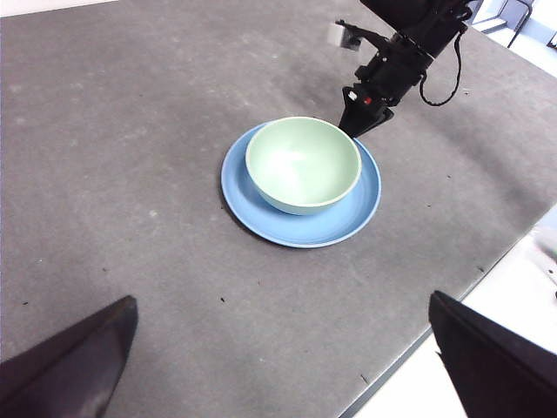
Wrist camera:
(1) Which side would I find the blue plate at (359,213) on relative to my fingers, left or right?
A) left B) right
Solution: B
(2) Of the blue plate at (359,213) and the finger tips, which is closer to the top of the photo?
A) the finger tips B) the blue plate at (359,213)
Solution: B
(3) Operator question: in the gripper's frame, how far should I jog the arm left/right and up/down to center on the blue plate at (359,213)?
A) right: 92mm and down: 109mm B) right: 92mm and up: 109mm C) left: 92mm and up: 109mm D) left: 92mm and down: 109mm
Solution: A
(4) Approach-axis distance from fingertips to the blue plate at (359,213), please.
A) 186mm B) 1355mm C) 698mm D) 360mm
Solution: D
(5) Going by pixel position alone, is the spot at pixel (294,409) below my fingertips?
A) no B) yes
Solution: B
